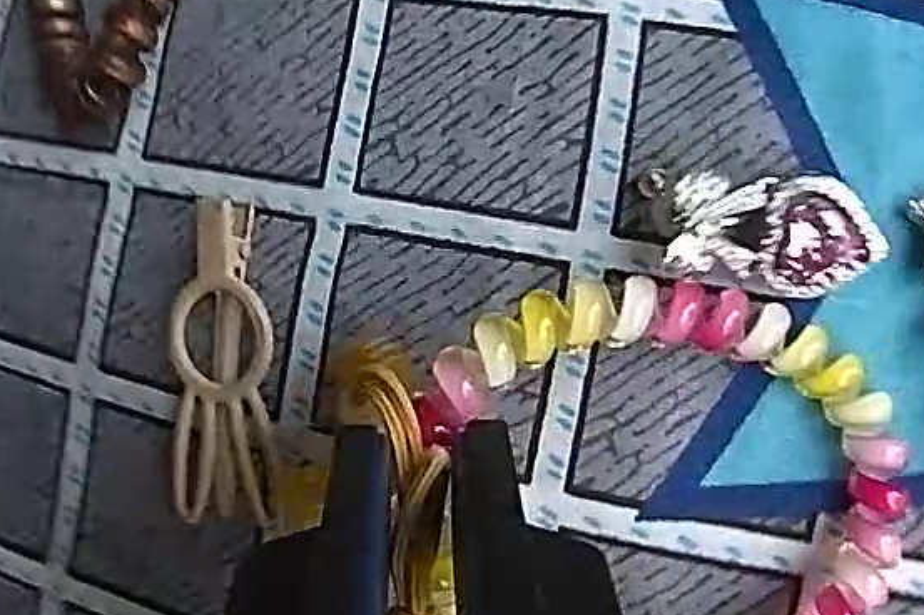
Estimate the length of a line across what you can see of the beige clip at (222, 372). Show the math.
Actual size ≈ 5.3 cm
Opposite edges: (222, 201), (222, 517)
Size in pixels = 517 - 201 = 316 px
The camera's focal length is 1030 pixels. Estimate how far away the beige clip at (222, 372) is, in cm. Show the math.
Distance = focal length × actual size / size in pixels = 1030 × 5.3 / 316 = 17.3 cm
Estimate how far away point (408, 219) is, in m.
0.16
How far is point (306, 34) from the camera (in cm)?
17.5
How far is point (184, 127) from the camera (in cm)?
18.0
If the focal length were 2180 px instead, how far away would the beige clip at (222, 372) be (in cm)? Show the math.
Distance = focal length × actual size / size in pixels = 2180 × 5.3 / 316 = 36.6 cm
